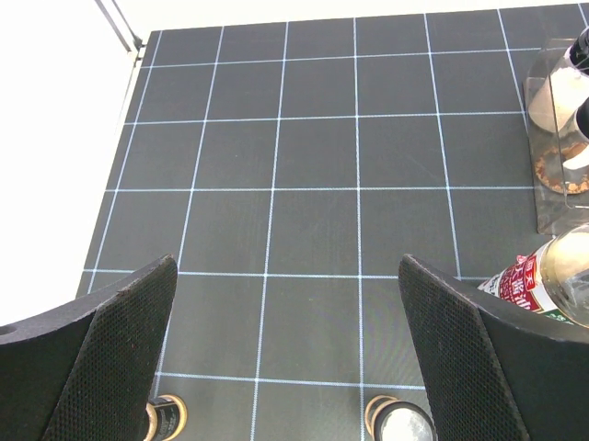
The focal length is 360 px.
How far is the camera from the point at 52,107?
44.5 centimetres

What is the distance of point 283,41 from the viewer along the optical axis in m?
0.545

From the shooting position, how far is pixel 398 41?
0.521 meters

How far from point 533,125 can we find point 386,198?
20.8 cm

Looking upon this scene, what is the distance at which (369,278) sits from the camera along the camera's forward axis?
0.388 meters

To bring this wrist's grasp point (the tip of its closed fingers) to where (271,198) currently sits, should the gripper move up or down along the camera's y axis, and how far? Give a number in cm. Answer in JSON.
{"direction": "up", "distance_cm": 4.7}

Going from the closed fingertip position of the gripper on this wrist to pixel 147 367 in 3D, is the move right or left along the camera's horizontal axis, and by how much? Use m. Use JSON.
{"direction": "left", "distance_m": 0.046}

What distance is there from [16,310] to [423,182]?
478 mm

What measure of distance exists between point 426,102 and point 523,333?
456mm

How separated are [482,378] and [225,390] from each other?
323mm

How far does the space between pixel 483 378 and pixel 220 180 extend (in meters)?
0.408

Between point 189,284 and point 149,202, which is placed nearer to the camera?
point 189,284

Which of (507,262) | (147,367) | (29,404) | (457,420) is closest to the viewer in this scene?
(29,404)

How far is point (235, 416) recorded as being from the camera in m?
0.348

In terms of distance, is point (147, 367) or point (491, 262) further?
point (491, 262)

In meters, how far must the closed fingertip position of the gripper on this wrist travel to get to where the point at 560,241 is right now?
0.185

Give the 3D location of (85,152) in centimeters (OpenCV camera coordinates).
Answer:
(-28.9, -9.7, 49.3)

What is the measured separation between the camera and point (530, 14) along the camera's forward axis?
0.515 m

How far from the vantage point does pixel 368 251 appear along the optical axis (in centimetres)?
40.0

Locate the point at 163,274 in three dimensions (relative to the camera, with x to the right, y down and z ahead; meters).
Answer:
(-0.049, 0.019, 0.134)

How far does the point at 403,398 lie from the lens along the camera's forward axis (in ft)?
1.114

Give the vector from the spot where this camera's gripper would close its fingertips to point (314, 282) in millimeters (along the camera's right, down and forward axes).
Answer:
(24, 47, 243)

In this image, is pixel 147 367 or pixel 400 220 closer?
pixel 147 367

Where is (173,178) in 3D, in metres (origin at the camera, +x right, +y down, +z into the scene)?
(-0.158, -0.057, 0.467)

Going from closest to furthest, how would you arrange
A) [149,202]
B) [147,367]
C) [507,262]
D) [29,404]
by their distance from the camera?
[29,404] < [147,367] < [507,262] < [149,202]

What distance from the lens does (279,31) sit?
555 mm

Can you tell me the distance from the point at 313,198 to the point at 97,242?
271mm
